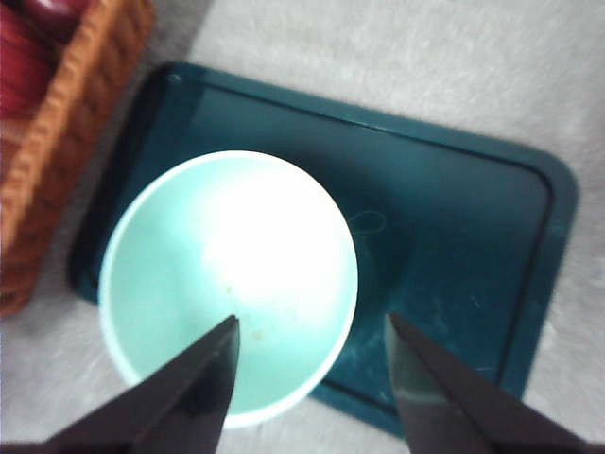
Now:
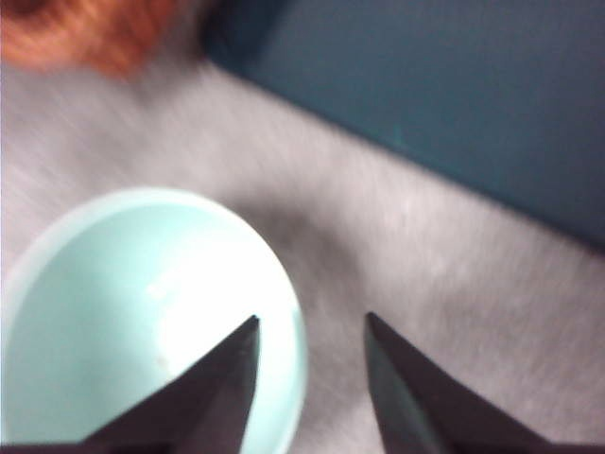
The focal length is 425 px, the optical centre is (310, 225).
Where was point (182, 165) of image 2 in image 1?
[73, 391]
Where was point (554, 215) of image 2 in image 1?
[371, 413]
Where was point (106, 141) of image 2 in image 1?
[6, 373]
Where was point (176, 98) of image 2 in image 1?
[57, 327]
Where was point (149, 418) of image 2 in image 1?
on the gripper
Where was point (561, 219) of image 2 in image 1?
[377, 416]
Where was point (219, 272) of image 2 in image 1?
out of view
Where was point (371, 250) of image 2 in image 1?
out of view
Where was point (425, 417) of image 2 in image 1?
on the gripper
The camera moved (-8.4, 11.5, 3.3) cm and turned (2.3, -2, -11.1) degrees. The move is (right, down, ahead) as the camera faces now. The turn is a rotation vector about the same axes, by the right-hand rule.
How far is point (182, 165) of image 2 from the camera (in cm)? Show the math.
Match in image 1: (73, 391)
Lens distortion: small
Corrected for the turn = (73, 391) rotated by (-2.3, 2, 11.1) degrees = (60, 360)
Shift in y = 360 - 165 = 195 px
Pixels from centre = 360 - 225 = 135 px
Depth = (focal length * move down - pixels from centre * move ahead) / shift = (425 * 11.5 - 135 * 3.3) / 195 = (4887.5 - 445.5) / 195 = 4442 / 195 = 22.8 cm
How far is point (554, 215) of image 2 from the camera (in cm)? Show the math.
Match in image 1: (371, 413)
Lens distortion: small
Corrected for the turn = (371, 413) rotated by (-2.3, 2, 11.1) degrees = (347, 444)
Shift in y = 444 - 215 = 229 px
Pixels from centre = 444 - 225 = 219 px
Depth = (focal length * move down - pixels from centre * move ahead) / shift = (425 * 11.5 - 219 * 3.3) / 229 = (4887.5 - 722.7) / 229 = 4164.8 / 229 = 18.2 cm
